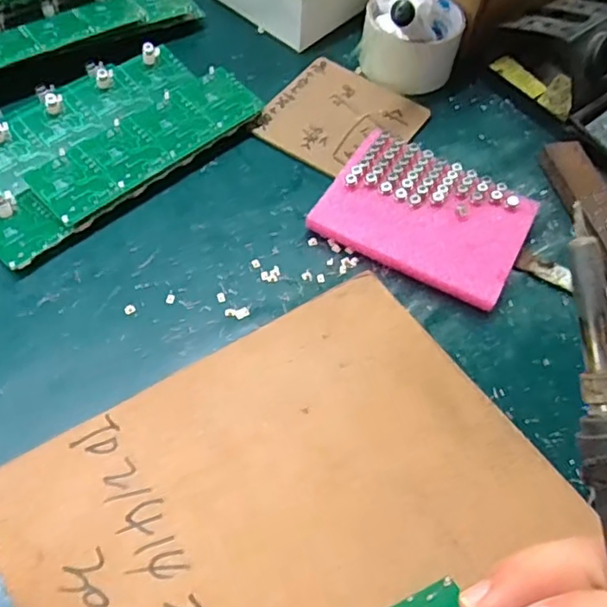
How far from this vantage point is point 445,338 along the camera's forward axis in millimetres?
398

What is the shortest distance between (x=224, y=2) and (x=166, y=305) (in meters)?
0.34

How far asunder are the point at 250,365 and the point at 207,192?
158 millimetres

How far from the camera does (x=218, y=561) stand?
29.2 cm

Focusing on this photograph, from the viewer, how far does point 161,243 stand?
41.9 cm

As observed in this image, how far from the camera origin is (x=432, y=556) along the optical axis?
301mm

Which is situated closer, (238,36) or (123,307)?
(123,307)

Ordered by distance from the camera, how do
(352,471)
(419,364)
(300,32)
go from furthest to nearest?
(300,32) > (419,364) > (352,471)

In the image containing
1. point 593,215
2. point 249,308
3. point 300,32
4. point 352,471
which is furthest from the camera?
point 300,32

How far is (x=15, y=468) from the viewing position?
1.018 ft

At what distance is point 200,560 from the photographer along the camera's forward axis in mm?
292

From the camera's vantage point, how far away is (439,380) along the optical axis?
0.35 m

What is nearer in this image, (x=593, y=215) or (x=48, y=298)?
(x=48, y=298)

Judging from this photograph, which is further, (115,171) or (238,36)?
(238,36)

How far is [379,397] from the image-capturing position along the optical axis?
1.133ft

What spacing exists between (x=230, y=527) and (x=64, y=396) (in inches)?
5.06

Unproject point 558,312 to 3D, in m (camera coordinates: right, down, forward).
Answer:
(0.173, 0.007, 0.414)

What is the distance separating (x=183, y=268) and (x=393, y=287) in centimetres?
14.3

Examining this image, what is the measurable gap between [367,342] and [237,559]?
5.64 inches

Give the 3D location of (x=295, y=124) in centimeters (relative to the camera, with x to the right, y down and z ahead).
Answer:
(-0.6, -14.4, 49.6)

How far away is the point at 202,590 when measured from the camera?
285 millimetres

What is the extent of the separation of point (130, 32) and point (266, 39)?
120 millimetres

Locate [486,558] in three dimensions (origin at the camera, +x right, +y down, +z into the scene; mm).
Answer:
(92, 128, 302)
